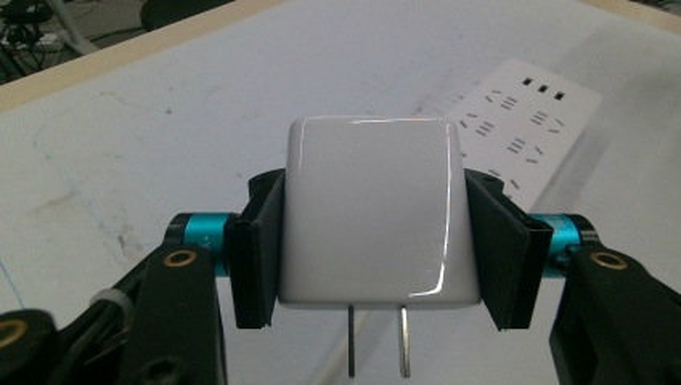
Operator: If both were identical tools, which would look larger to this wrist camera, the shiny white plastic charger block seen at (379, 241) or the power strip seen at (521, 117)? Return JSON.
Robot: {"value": "the shiny white plastic charger block"}
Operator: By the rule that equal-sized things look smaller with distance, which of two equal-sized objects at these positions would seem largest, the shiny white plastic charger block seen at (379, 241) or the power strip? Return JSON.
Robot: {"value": "the shiny white plastic charger block"}
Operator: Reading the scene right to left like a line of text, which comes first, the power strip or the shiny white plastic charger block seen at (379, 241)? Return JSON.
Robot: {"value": "the power strip"}
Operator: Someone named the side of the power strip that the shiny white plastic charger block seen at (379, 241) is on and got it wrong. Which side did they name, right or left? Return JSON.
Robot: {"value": "right"}
